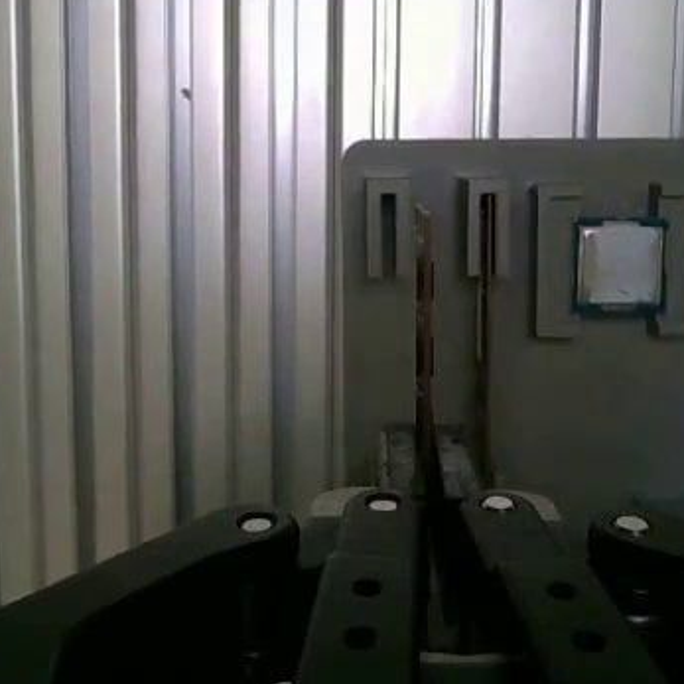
Before I do anything, I need to know how wide the small square silver processor chip is.
33 millimeters
